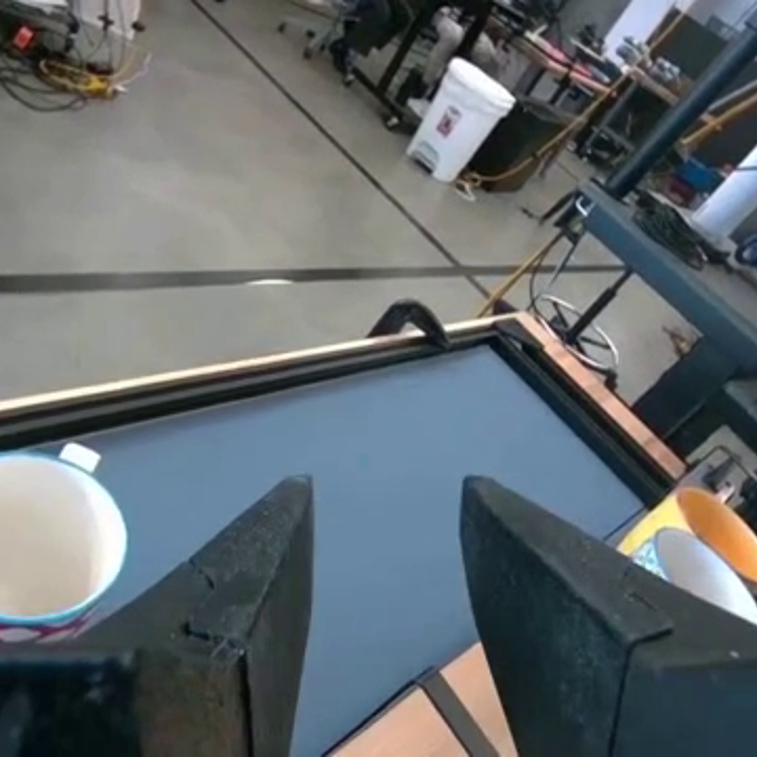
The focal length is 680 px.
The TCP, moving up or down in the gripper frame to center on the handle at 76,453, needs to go 3.5 inches down.
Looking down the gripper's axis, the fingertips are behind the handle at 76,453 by 7.9 inches.
